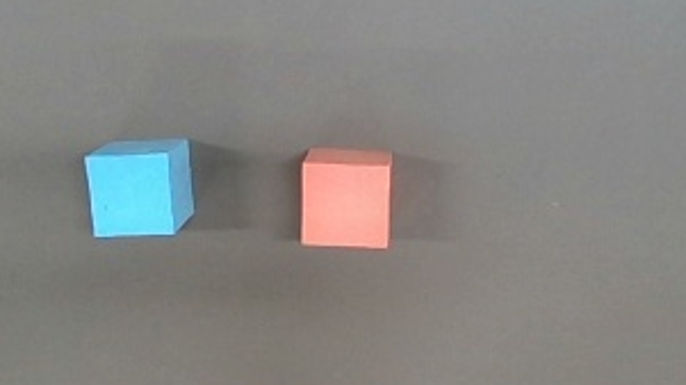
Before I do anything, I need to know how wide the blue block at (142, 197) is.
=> 0.070 meters.
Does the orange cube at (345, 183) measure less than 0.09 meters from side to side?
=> Yes.
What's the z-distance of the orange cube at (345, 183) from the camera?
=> 0.617 meters.
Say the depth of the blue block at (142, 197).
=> 0.618 meters.
